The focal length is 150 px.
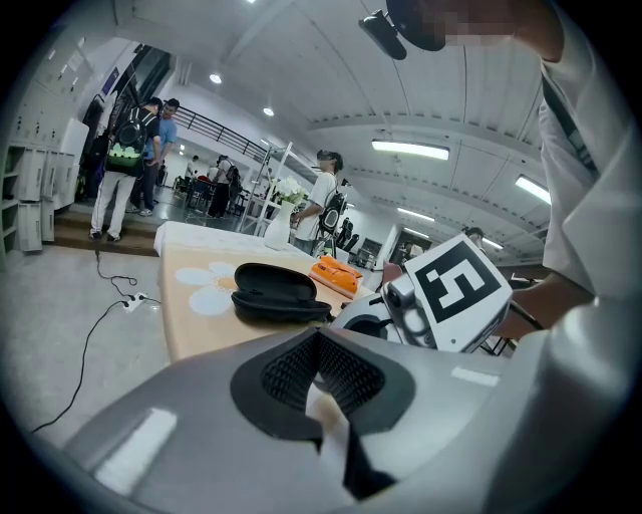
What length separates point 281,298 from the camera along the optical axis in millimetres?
267

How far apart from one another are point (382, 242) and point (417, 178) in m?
2.207

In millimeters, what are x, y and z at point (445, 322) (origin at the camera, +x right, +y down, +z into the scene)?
(86, 46, 79)

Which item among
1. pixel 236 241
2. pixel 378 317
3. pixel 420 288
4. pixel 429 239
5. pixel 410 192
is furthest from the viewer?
pixel 429 239

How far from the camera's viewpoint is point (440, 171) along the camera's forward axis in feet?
7.573

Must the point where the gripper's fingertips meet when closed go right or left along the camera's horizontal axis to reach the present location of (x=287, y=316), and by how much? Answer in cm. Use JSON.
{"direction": "left", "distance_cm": 5.4}

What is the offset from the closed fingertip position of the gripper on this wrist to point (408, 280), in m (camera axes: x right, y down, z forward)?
(0.073, -0.030, 0.014)

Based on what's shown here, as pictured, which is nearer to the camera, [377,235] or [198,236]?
[198,236]

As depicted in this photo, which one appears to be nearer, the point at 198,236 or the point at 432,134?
the point at 198,236

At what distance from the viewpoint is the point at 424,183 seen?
3030mm

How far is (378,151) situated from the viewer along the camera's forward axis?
2.688 metres

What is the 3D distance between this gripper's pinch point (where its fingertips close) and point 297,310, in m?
0.117

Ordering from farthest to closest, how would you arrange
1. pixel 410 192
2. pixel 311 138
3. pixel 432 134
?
pixel 410 192, pixel 311 138, pixel 432 134

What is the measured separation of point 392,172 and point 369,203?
153.4cm

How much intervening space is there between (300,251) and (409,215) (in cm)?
481.4

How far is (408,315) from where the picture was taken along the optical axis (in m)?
0.114

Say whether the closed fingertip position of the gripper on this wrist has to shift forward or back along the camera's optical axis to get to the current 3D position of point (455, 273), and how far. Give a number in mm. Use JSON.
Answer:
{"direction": "back", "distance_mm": 20}

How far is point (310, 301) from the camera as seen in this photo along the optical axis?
0.938 ft

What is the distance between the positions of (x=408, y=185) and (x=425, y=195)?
2.334 ft

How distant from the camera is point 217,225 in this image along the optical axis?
2.464 m

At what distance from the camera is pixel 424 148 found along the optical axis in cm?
157.7

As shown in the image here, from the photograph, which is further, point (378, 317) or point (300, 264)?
point (300, 264)

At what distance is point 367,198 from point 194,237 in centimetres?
515.6

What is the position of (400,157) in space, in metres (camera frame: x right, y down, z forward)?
(1.696, -2.024, 2.585)

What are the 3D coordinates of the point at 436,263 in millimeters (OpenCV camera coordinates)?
(99, 7, 108)

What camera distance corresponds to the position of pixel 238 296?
0.209 metres

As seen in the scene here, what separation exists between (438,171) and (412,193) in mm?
1408
